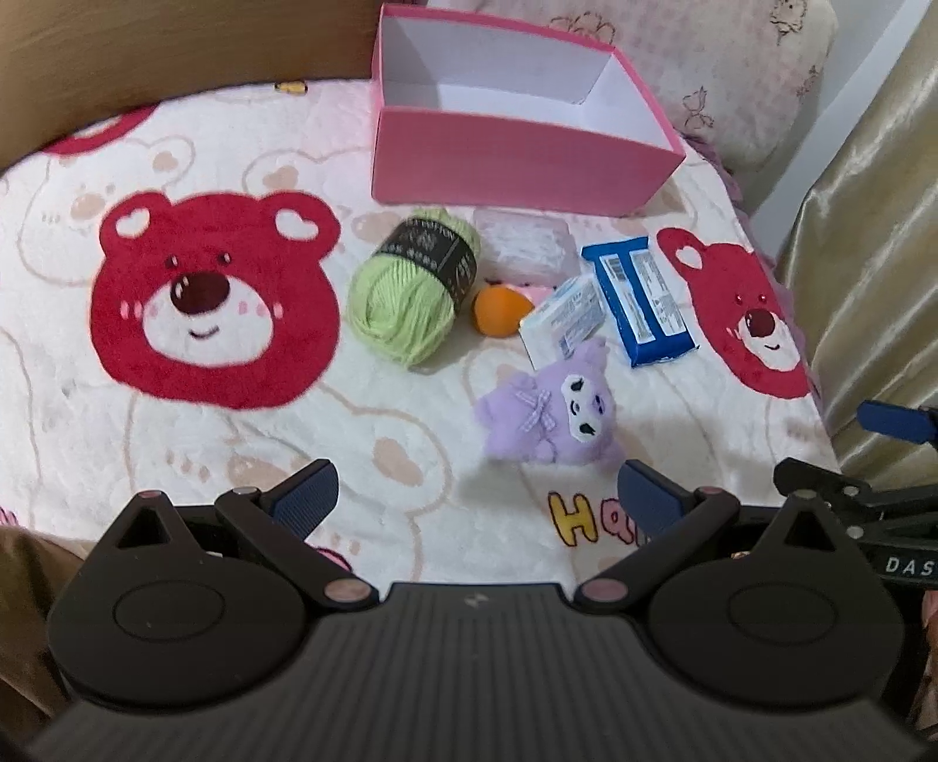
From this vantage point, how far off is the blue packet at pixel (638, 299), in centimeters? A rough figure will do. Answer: 40cm
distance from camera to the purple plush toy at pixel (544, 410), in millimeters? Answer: 315mm
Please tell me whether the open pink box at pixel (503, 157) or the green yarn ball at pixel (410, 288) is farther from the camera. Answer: the open pink box
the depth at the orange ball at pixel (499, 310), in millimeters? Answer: 346mm
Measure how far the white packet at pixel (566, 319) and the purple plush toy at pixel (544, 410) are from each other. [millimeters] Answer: 83mm
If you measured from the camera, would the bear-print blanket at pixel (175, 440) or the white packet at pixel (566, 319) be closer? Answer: the bear-print blanket
